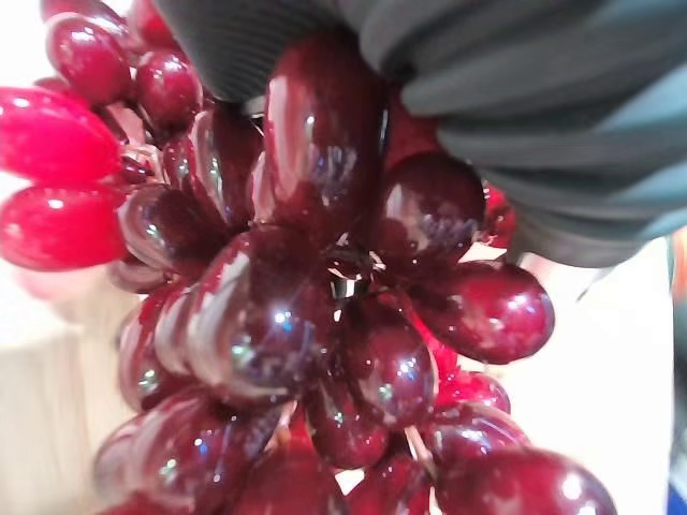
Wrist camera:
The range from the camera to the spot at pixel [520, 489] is 2.6 in.
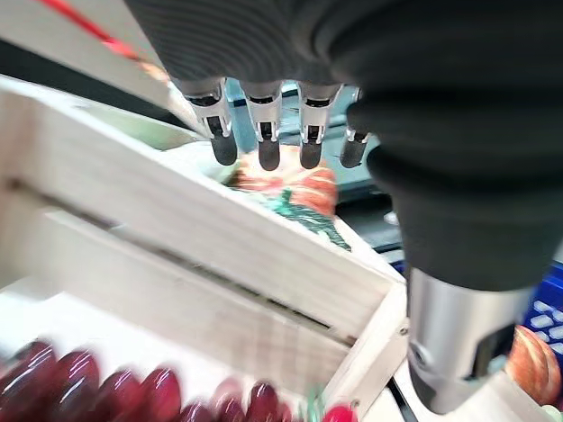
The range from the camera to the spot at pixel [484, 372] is 2.4 in.
